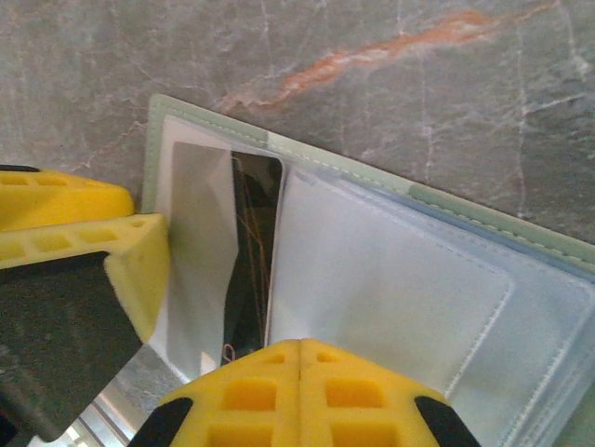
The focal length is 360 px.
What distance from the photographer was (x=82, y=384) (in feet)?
0.34

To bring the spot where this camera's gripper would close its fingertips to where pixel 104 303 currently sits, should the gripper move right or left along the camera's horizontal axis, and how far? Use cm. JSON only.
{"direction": "left", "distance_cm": 5.5}

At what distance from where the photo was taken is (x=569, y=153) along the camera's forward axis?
6.8 centimetres

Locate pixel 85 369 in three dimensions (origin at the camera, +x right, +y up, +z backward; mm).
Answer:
(-61, -42, -102)

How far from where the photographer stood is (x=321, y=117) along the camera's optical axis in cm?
9.7

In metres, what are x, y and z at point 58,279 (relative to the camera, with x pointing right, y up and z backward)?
(-0.059, -0.014, -0.087)

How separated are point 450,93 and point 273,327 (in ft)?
0.28

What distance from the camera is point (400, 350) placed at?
0.310 feet

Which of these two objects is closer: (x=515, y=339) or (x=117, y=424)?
(x=515, y=339)

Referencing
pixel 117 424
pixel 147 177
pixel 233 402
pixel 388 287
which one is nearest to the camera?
pixel 233 402

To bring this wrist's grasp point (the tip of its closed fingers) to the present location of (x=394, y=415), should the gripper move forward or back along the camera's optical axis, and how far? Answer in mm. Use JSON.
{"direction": "back", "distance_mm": 35}

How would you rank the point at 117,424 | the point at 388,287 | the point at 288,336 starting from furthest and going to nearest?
1. the point at 117,424
2. the point at 288,336
3. the point at 388,287

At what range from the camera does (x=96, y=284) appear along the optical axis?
95 mm

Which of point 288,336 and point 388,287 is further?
point 288,336

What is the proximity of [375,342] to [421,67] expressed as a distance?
0.228 ft

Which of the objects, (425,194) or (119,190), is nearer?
(425,194)

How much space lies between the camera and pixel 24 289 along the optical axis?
3.23 inches

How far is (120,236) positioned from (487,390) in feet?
0.35

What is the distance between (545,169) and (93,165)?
18.0cm

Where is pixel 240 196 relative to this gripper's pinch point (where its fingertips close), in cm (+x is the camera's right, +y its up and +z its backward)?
(-2.0, 4.3, -2.5)

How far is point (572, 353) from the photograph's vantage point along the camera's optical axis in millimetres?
73

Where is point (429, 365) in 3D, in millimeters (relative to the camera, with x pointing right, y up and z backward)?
(32, -36, -91)

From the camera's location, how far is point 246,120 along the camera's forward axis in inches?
4.42

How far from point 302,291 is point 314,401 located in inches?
1.89

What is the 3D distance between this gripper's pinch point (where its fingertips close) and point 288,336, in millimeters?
23

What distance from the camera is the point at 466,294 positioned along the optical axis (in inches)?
3.25
